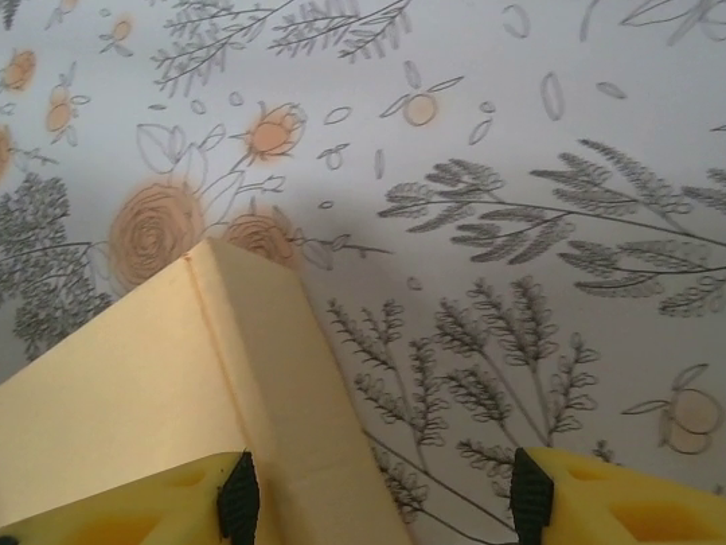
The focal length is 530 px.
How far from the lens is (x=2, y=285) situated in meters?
0.20

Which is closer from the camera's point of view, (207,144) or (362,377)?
(362,377)

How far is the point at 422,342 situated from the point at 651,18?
3.82 inches

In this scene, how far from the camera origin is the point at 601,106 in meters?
0.13

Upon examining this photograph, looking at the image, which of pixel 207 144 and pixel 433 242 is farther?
pixel 207 144

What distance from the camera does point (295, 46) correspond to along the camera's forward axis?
0.17 m

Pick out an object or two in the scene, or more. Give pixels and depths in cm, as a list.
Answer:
- floral desk (550, 155): 12.9 cm
- box (92, 397): 12.5 cm

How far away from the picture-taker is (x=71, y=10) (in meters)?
0.22

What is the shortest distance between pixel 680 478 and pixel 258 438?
87 mm

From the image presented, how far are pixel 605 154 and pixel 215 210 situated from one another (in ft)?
0.38

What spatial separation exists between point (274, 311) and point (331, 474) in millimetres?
39

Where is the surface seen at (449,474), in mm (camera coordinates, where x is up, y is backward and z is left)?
(-48, -125, -21)

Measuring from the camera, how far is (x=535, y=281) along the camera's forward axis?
125 millimetres

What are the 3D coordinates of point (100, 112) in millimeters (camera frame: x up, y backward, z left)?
(60, -200, 99)

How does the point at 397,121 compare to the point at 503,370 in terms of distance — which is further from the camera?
the point at 397,121

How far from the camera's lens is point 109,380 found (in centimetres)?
12.3

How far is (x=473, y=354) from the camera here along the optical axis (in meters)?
0.13

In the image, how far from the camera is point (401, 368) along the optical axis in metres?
0.14
